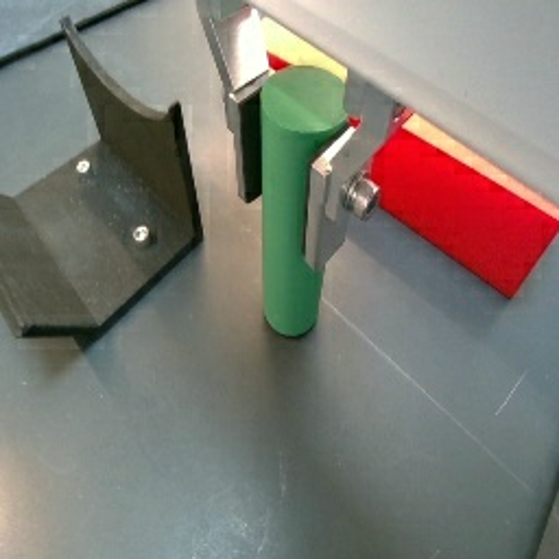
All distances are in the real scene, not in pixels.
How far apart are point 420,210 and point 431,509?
0.434 ft

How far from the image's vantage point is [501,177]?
0.180 m

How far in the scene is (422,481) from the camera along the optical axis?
15.7 centimetres

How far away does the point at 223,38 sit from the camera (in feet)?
0.405

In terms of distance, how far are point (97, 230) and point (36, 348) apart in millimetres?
65

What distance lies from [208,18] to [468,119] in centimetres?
9.5

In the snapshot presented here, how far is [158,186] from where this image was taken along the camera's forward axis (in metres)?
0.229

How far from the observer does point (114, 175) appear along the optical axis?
250mm

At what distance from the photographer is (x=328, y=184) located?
0.115m

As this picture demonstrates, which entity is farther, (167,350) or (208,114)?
(208,114)

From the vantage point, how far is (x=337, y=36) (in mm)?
78

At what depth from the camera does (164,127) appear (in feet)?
0.590

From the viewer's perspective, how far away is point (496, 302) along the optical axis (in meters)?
0.203

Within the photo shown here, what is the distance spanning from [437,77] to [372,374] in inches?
5.40

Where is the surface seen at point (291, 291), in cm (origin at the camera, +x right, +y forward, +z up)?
(0.9, 17.3, -0.5)

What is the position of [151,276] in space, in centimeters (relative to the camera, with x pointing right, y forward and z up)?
(-7.4, 20.7, 0.1)

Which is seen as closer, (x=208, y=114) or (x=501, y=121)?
(x=501, y=121)

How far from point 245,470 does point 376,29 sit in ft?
0.473

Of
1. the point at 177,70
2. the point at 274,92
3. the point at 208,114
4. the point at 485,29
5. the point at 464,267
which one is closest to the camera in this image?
the point at 485,29

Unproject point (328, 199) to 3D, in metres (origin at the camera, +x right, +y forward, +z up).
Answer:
(0.019, 0.119, 0.021)

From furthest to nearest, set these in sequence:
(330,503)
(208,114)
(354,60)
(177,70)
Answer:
1. (177,70)
2. (208,114)
3. (330,503)
4. (354,60)

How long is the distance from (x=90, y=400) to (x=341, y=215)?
0.147m

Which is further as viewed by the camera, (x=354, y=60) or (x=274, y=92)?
(x=274, y=92)
